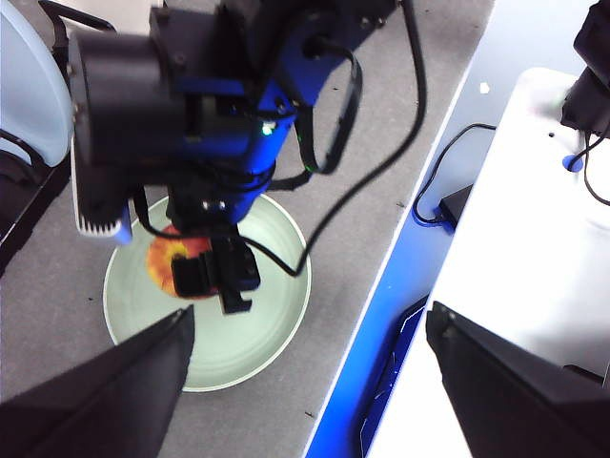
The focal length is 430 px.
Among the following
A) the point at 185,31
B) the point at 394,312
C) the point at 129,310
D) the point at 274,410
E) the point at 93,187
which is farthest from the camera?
the point at 394,312

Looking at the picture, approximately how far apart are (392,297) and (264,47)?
101.5 cm

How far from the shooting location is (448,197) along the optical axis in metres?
1.24

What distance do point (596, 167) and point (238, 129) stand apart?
1.294 feet

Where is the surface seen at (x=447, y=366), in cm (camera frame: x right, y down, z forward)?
(3.7, 3.7, 11.8)

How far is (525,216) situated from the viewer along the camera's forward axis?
43.2 cm

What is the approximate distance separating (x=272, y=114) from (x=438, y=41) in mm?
387

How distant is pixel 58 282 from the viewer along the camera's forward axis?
45.4 cm

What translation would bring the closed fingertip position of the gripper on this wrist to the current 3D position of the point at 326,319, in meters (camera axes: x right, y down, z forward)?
(0.014, 0.060, 0.285)

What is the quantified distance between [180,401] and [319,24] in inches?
13.87

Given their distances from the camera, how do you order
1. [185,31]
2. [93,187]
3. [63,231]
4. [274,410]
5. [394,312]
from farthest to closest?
[394,312]
[63,231]
[274,410]
[93,187]
[185,31]

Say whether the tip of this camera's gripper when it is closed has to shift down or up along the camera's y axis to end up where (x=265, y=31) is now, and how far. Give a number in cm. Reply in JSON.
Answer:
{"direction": "up", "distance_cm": 11.2}

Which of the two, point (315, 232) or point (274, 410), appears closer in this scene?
point (274, 410)

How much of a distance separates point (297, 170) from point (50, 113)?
9.92 inches

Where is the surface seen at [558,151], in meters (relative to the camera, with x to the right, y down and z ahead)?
(0.255, -0.081, 0.451)

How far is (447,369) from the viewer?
0.12 m

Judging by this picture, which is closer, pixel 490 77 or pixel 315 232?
pixel 315 232

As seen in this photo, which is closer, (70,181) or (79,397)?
(79,397)

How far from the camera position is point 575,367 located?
0.38m

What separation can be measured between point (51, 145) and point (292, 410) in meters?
0.37

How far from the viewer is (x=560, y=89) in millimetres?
475

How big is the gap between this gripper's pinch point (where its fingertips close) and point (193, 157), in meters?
0.13

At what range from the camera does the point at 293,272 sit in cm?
42.2

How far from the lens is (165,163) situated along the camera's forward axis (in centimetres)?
22.6

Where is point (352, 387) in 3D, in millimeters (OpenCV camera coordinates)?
(99, 391, 1072)

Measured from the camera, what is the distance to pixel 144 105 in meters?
0.19

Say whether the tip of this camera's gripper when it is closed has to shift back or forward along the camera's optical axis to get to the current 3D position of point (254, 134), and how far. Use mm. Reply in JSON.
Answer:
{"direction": "forward", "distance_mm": 89}
